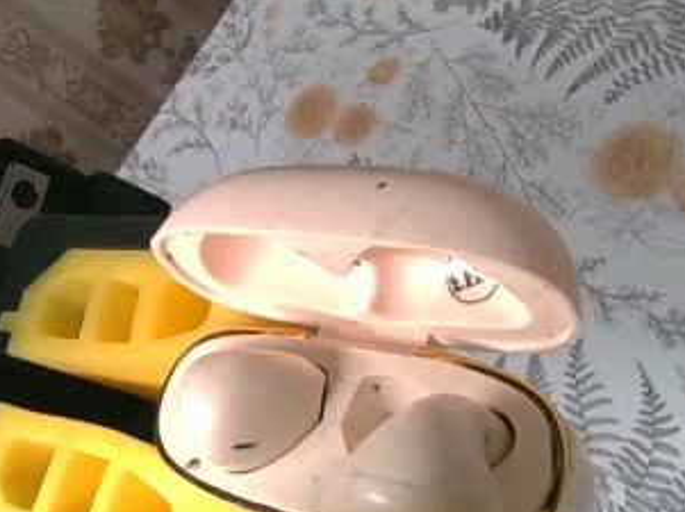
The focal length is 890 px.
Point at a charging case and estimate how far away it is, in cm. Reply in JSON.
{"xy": [390, 269], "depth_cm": 10.5}
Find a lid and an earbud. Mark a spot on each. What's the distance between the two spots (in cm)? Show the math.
Lid: pixel (253, 235), depth: about 10.4 cm
Earbud: pixel (249, 406), depth: about 10.3 cm
Gap in the image plane: about 2.0 cm
Depth gap = 10.4 - 10.3 = 0.1 cm
Straight-line distance = sqrt(gap in the image plane^2 + depth gap^2) = sqrt(2.0^2 + 0.1^2) = 2.0 cm
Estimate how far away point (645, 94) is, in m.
0.44
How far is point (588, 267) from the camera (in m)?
0.43
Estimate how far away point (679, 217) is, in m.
0.41
